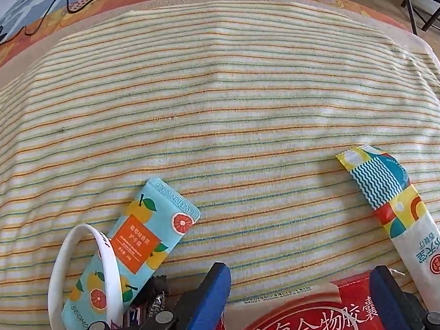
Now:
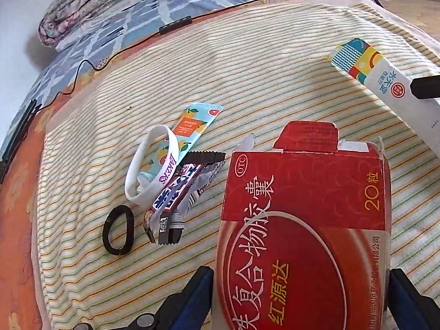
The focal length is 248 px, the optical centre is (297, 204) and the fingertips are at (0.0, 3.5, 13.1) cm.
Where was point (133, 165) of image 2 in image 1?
[53, 286]
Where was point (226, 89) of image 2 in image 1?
[214, 167]
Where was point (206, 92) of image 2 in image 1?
[180, 158]
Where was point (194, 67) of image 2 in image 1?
[175, 83]
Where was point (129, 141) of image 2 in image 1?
[51, 213]
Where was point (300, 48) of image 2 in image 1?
[346, 112]
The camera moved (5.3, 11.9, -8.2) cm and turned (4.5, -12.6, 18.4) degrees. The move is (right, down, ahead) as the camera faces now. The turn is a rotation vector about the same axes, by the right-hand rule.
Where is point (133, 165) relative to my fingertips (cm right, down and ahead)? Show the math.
In image 1: (53, 286)
Lens distortion: too large to triangulate
Depth: about 18.3 cm
Right of the camera: about -14.5 cm
Down from the camera: about -3.5 cm
From the fingertips = (right, down, depth) - fingertips = (-14.5, -3.5, 18.3) - (0.0, 3.5, 13.1) = (-14.5, -7.0, 5.2) cm
Would closing now pinch that exact spot? no
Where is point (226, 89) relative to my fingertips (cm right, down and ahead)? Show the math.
In image 1: (214, 167)
Lens distortion: too large to triangulate
Depth: about 22.7 cm
Right of the camera: about -7.3 cm
Down from the camera: about -11.9 cm
From the fingertips = (right, down, depth) - fingertips = (-7.3, -11.9, 22.7) - (0.0, 3.5, 13.1) = (-7.3, -15.4, 9.6) cm
Would closing now pinch that exact spot? no
